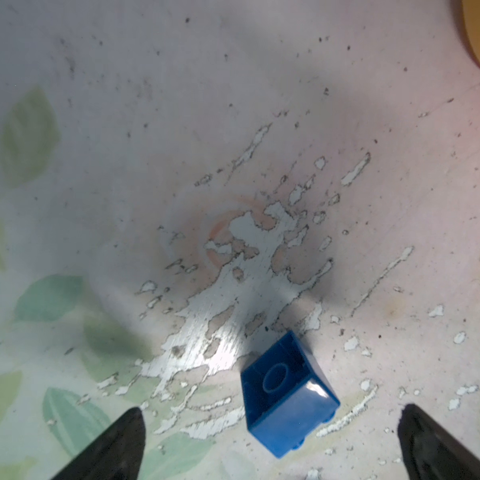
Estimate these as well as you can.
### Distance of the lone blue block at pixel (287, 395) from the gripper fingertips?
approx. 9 millimetres

